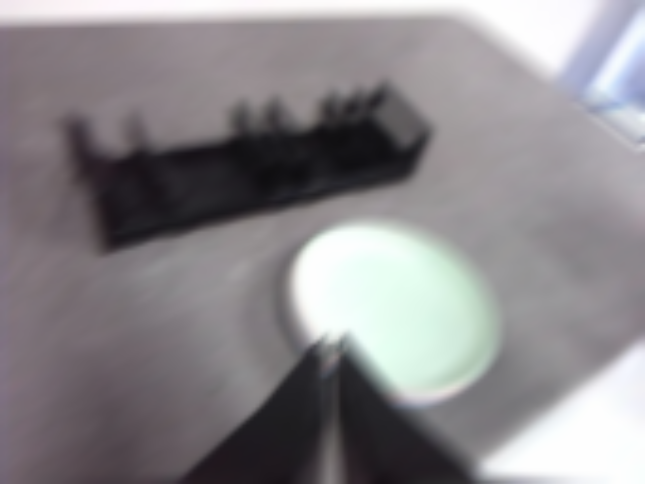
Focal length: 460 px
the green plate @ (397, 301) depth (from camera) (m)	0.486
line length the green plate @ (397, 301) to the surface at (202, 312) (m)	0.200
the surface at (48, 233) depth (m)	0.446
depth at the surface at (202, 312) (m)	0.430
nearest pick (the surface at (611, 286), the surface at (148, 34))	surface at (611, 286)
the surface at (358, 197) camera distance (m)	0.594
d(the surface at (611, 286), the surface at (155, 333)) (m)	0.554
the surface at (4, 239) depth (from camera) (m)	0.430
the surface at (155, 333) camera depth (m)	0.405
